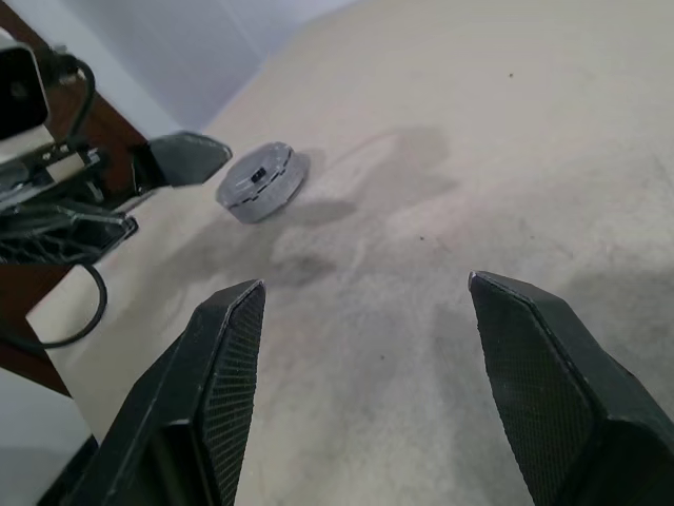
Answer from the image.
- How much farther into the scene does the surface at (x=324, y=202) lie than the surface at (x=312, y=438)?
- roughly 5.5 inches
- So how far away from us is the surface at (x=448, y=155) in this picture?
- roughly 12.1 inches
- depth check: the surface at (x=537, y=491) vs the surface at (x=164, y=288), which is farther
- the surface at (x=164, y=288)
